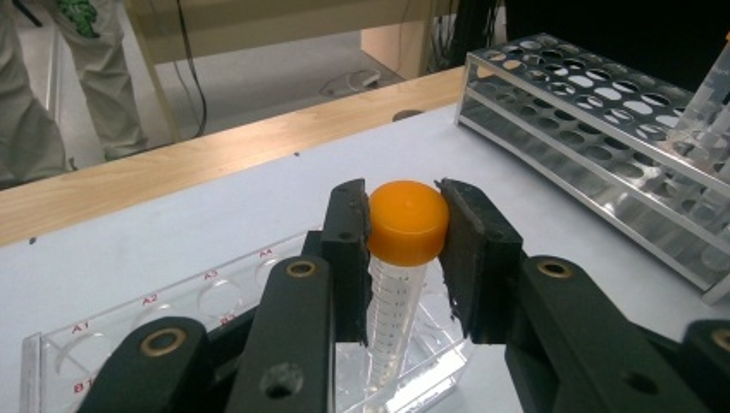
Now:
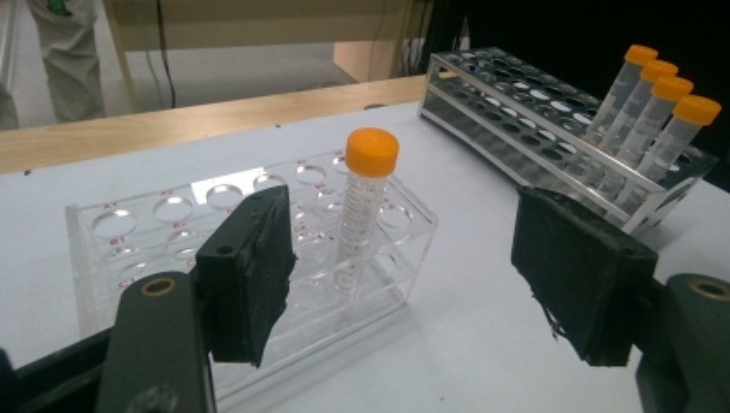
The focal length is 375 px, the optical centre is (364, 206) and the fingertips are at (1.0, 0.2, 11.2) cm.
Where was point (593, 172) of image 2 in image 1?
[684, 190]
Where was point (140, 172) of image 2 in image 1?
[148, 229]
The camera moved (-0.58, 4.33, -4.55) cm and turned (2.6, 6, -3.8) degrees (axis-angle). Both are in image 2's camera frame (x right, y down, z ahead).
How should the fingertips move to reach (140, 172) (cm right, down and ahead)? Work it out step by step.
Same point in image 1: (148, 229)
Lens distortion: small
Corrected for the turn = (148, 229) rotated by (-2.6, -6, 3.8) degrees = (90, 232)
Parallax in y = 232 − 172 = 60 px
Pixels from centre = 232 − 206 = 26 px
Depth = (focal length × move down − pixels from centre × move ahead) / parallax = (375 × 4.33 − 26 × (-4.55)) / 60 = (1623.75 − (-118.3)) / 60 = 1742.05 / 60 = 29.0 cm
Right of the camera ≈ -17.5 cm
Down from the camera ≈ -2.6 cm
From the fingertips = (right, down, depth) − fingertips = (-17.5, -2.6, 29.0) − (1.0, 0.2, 11.2) = (-18.5, -2.8, 17.8) cm
Would the fingertips close on that exact spot? no
